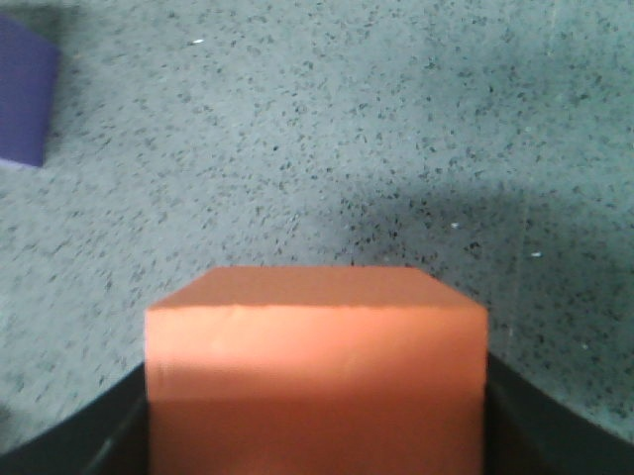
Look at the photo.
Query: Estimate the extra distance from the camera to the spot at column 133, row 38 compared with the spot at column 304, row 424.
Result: How much farther the spot at column 133, row 38 is than the spot at column 304, row 424 from the camera: 153 mm.
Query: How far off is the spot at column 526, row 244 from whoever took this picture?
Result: From where the picture was taken, the spot at column 526, row 244 is about 197 mm away.
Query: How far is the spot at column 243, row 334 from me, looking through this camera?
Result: The distance between the lens and the spot at column 243, row 334 is 82 mm.
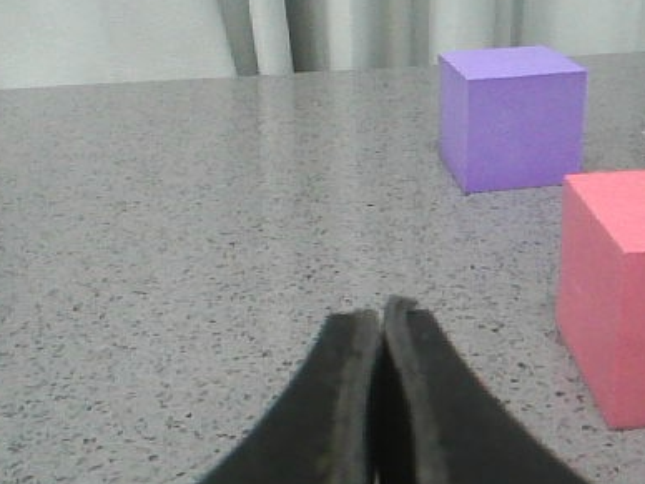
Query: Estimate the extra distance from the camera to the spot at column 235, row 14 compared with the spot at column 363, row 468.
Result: How much farther the spot at column 235, row 14 is than the spot at column 363, row 468 from the camera: 557 mm.
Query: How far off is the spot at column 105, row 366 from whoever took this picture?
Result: From where the picture was taken, the spot at column 105, row 366 is about 290 mm away.
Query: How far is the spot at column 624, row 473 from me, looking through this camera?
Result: The distance between the lens and the spot at column 624, row 473 is 226 mm.
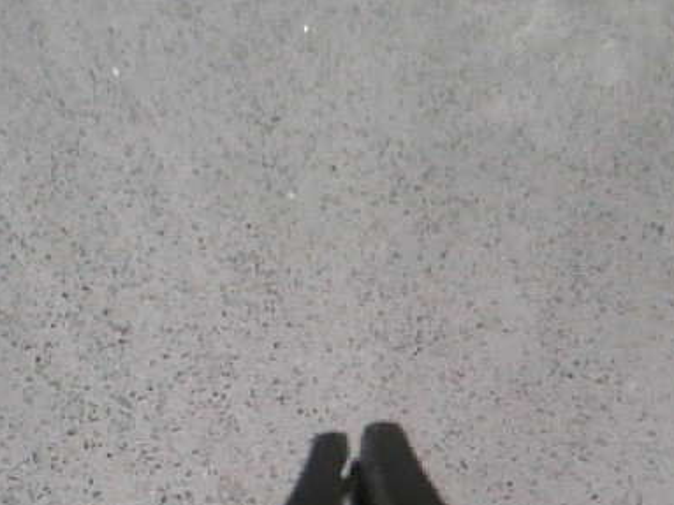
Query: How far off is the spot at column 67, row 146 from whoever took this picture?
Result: From where the picture was taken, the spot at column 67, row 146 is about 382 mm away.
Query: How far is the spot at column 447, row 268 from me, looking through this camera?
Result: The distance between the lens and the spot at column 447, row 268 is 352 mm.
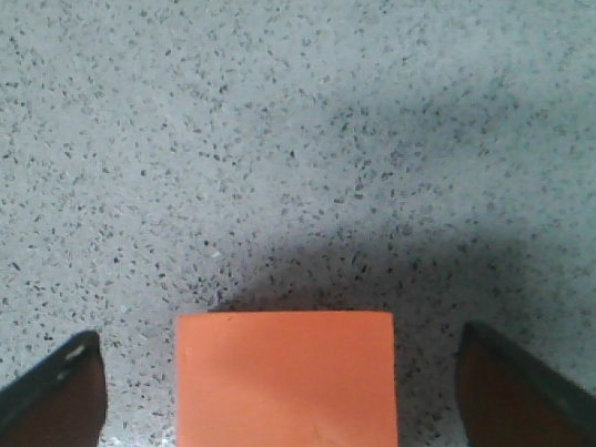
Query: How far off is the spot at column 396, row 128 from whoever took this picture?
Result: From where the picture was taken, the spot at column 396, row 128 is about 224 mm away.
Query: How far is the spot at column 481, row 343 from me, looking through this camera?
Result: The distance between the lens and the spot at column 481, row 343 is 104 mm.
